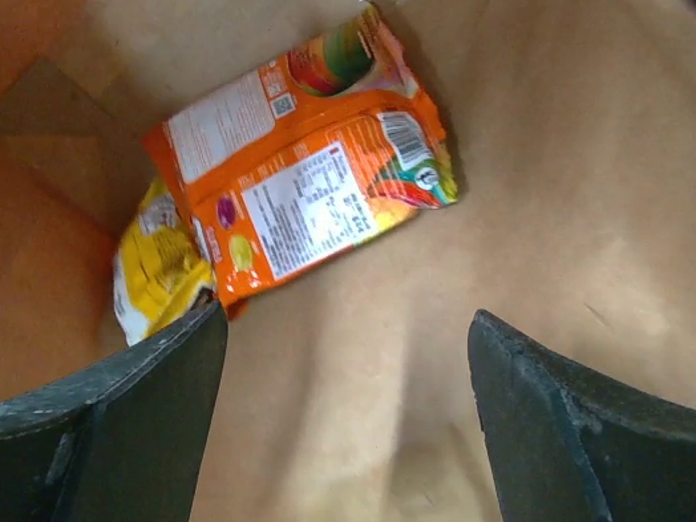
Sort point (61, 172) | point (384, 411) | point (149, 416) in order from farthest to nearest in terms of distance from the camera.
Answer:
point (61, 172) > point (384, 411) > point (149, 416)

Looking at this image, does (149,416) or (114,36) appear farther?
(114,36)

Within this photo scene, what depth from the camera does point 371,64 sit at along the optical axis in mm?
272

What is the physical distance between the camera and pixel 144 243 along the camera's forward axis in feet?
0.944

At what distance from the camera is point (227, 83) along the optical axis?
304 mm

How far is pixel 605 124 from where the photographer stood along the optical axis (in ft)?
0.779

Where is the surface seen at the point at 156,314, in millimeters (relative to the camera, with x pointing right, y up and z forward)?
(-97, -27, 264)

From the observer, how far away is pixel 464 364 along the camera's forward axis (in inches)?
9.68

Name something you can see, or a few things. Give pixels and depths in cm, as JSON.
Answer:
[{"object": "orange packet", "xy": [300, 181], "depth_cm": 26.5}, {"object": "yellow packet", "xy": [154, 267], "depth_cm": 27.8}]

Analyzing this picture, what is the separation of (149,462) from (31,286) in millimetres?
202

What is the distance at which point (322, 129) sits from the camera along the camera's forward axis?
26.2 cm

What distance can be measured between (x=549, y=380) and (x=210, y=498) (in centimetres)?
25.5

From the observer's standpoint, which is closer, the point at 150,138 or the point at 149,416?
the point at 149,416

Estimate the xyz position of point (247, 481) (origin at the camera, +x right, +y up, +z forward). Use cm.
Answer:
(-5.5, -12.0, 28.4)

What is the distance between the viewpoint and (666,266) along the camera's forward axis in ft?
0.714

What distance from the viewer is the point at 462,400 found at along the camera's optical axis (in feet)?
0.798

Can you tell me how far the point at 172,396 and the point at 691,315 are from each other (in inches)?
8.04

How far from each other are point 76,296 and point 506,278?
225 mm
